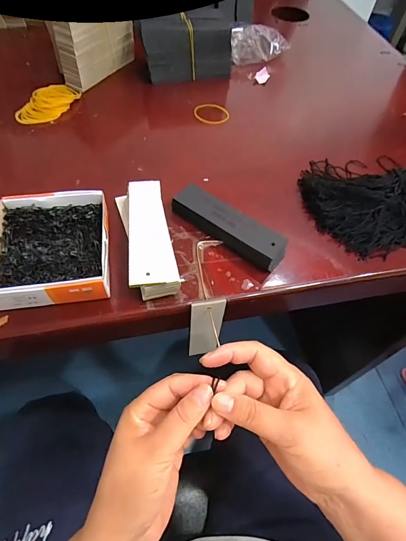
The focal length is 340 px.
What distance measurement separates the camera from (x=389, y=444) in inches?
36.55

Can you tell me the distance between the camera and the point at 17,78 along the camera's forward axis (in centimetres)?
63.3

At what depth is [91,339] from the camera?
3.265 feet

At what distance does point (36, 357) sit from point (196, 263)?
822mm

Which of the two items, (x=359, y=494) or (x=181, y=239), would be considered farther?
(x=181, y=239)

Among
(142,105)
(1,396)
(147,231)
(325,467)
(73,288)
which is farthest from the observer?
(1,396)

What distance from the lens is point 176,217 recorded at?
372mm

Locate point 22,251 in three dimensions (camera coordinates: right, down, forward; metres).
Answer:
(-0.168, -0.017, 0.317)

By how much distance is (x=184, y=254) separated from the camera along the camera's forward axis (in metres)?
0.344

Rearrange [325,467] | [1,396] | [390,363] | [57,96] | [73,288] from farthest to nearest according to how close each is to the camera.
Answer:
[390,363]
[1,396]
[57,96]
[73,288]
[325,467]

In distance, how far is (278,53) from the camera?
0.583 meters

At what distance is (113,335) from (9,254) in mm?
723

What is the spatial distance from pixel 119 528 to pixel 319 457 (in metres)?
0.134

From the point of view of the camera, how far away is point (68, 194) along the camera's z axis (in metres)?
0.344

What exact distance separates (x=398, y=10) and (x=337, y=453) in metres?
2.569

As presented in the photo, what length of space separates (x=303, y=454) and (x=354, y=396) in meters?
0.896

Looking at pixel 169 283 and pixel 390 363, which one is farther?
pixel 390 363

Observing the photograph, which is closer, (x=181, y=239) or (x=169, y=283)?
(x=169, y=283)

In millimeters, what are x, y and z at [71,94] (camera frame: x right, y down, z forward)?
(-188, -251, 485)

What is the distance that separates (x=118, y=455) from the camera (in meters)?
0.233

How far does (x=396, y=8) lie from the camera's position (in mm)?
1935

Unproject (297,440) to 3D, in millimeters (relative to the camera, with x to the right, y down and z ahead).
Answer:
(63, 113, 225)

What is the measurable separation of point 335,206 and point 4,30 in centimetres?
63.5
